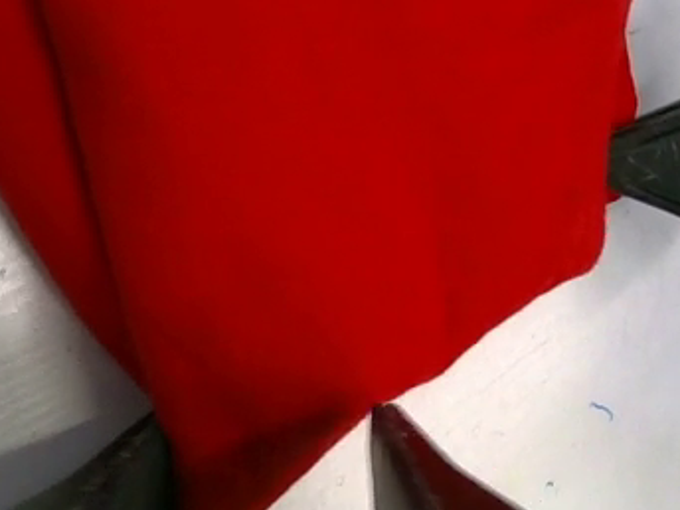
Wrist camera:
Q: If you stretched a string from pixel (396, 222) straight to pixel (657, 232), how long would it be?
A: around 190 mm
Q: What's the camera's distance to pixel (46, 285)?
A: around 126 mm
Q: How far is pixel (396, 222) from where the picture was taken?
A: around 173 mm
